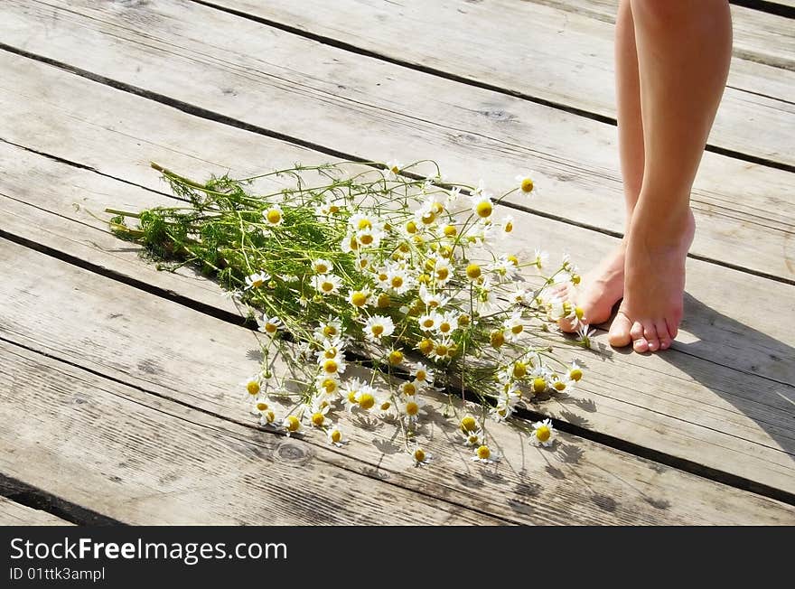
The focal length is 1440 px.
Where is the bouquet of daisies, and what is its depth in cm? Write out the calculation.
Location: (375, 295)
Edges: (111, 212), (581, 368)
Span in pixels = √((581 − 111)² + (368 − 212)²) = 495 px
Real span ≈ 56.0 cm
Distance = focal length × real span / span in pixels = 1440 × 56.0 / 495 = 162.9 cm
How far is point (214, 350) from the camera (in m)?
1.644
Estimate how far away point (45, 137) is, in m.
1.947
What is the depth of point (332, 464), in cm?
152.0
